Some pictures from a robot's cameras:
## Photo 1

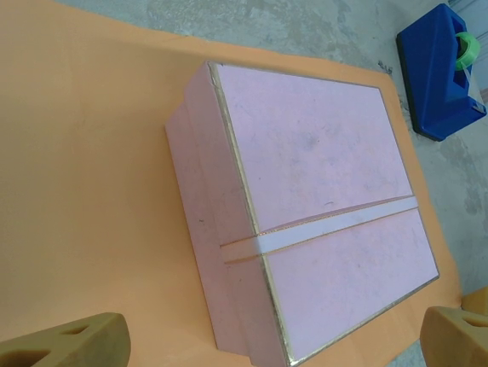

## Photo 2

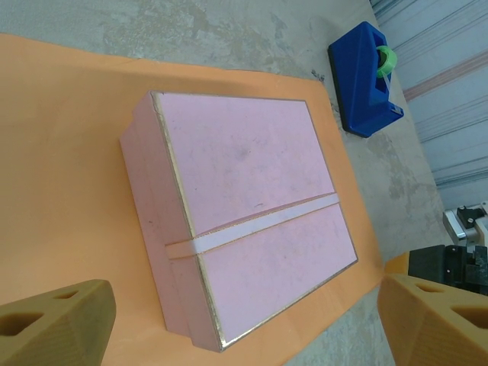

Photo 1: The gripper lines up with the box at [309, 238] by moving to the right.
